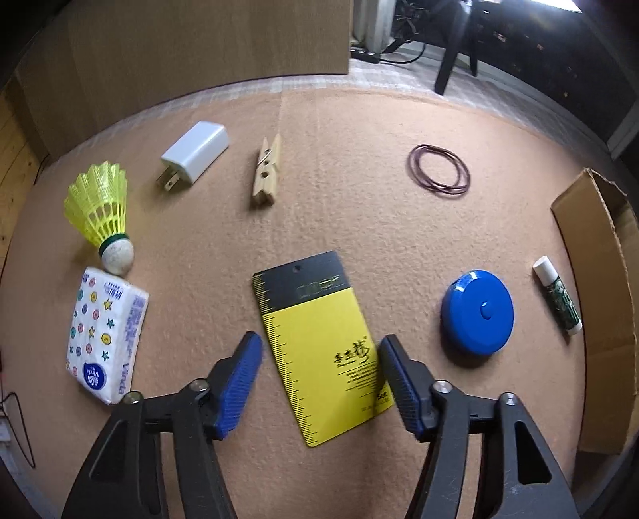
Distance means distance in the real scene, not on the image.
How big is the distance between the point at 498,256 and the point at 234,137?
22.7cm

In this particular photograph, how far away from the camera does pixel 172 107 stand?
21.0cm

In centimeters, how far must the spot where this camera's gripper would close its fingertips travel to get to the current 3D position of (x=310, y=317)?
1.3

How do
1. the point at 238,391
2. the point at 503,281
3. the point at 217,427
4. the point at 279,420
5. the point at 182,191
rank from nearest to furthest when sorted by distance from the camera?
the point at 217,427
the point at 238,391
the point at 279,420
the point at 503,281
the point at 182,191

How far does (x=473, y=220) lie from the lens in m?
0.150

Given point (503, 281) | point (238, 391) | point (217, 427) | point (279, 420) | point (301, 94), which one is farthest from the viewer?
point (301, 94)

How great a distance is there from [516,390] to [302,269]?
16.2cm

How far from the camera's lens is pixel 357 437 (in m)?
0.106

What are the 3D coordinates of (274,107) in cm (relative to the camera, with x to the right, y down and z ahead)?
(-4.3, -15.5, 19.1)

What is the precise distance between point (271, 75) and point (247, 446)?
0.349 meters

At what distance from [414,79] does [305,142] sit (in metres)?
0.209

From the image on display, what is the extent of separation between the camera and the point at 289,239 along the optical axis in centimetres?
14.4

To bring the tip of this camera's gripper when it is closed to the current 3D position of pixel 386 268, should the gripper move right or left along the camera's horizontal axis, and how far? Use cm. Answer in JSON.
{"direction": "right", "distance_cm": 3.8}

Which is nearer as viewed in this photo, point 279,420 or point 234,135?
point 279,420

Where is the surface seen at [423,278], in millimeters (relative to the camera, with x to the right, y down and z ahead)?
(60, 3, 136)

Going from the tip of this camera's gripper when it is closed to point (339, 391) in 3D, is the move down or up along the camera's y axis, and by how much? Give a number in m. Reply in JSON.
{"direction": "down", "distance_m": 0.025}

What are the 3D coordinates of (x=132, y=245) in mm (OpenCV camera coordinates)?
(-132, -19, 134)

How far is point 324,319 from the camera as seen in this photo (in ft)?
0.413

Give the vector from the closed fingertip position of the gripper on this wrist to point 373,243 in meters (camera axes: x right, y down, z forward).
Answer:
(0.031, -0.052, 0.012)

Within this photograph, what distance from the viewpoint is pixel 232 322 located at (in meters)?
0.127

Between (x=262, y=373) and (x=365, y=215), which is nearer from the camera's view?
(x=262, y=373)

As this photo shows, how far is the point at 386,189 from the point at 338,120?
0.085 meters

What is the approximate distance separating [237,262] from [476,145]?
0.237 m

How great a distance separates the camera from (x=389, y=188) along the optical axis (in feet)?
0.515

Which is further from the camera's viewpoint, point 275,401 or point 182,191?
point 182,191

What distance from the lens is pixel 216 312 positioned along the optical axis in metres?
0.129

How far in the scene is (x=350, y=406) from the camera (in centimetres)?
11.1
